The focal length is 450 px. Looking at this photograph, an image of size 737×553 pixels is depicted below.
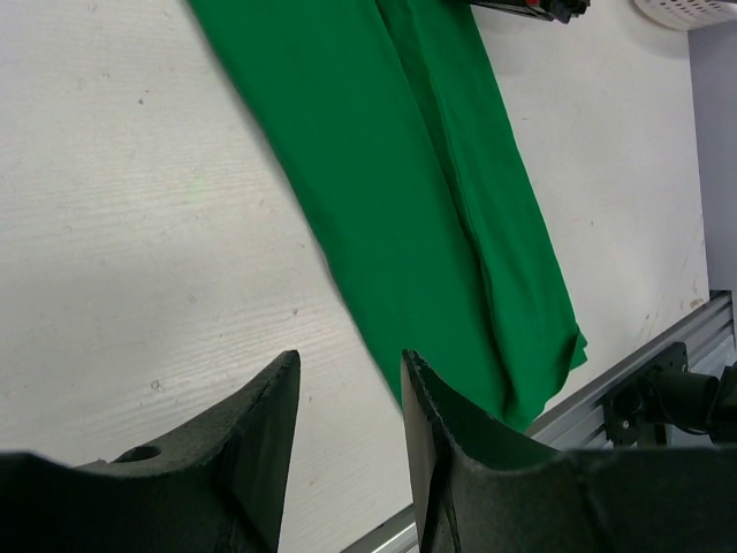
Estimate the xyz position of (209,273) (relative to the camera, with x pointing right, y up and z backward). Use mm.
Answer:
(-91, 4, -244)

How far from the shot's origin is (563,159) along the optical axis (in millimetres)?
441

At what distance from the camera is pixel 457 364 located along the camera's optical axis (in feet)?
1.14

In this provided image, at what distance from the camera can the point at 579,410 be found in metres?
0.46

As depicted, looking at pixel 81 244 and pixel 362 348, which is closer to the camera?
pixel 81 244

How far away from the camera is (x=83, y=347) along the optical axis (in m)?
0.21

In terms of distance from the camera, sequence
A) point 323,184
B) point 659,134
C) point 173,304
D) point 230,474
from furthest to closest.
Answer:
point 659,134 > point 323,184 > point 173,304 > point 230,474

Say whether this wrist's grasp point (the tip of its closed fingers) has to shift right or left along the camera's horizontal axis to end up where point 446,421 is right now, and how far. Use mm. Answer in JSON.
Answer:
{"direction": "right", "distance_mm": 22}

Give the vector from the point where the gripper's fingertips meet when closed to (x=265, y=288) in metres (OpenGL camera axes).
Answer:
(-0.057, 0.020, -0.115)

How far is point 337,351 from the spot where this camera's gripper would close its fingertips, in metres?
0.15

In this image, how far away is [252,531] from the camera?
0.270ft

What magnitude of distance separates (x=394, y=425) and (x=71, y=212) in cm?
23.4

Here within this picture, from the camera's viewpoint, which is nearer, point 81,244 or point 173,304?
point 81,244

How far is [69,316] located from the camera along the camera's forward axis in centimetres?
20.7

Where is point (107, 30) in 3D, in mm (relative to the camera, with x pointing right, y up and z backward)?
(-130, 121, -215)

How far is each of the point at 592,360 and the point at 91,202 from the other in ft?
1.53

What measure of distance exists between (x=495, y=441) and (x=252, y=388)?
0.192 ft

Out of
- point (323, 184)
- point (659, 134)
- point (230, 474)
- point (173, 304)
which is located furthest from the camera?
point (659, 134)

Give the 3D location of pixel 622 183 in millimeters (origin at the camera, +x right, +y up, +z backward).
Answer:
(282, 110, -510)

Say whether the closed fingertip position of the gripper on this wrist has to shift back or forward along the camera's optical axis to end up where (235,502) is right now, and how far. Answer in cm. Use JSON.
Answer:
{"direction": "back", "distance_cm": 7.6}

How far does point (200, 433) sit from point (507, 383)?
1.105 ft

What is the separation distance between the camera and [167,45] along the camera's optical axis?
0.23 metres

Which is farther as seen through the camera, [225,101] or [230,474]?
[225,101]

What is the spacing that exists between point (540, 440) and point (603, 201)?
0.26 meters

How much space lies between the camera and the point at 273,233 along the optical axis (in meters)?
0.27

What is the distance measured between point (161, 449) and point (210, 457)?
11 millimetres

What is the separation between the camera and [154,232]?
228mm
